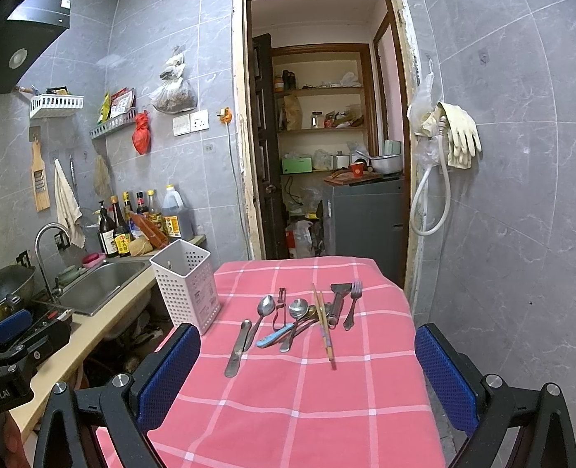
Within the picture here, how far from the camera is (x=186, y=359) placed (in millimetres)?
89

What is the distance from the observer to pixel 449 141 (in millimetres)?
696

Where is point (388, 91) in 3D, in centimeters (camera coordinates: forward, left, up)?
(162.8, -74.7, 111.5)

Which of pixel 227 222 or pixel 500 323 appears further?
pixel 227 222

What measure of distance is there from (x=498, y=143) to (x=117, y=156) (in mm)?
1569

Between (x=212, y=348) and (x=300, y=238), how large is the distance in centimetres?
159.8

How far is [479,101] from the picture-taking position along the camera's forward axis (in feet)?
1.833

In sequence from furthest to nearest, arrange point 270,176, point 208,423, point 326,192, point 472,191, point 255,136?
point 270,176 > point 326,192 > point 255,136 > point 472,191 > point 208,423

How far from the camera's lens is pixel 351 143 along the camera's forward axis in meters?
2.083

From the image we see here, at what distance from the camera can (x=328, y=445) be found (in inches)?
8.55

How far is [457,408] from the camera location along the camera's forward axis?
0.180 ft

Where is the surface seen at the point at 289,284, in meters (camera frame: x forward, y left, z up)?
(0.613, -0.002, -0.123)

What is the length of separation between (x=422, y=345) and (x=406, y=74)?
112.5cm

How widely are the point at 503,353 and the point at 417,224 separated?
0.650 meters

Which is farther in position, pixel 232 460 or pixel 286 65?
pixel 286 65

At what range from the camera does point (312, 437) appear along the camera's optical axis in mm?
231

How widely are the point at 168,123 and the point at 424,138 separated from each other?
1.080 metres

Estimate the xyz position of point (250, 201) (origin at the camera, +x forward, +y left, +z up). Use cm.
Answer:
(105.8, 15.9, 13.9)

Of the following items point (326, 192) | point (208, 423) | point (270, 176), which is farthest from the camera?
point (270, 176)

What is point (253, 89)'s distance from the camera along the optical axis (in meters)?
1.027

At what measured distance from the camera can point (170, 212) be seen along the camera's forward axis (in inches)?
39.61

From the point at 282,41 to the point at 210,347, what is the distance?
241.4cm

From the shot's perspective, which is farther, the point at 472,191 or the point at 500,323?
the point at 472,191
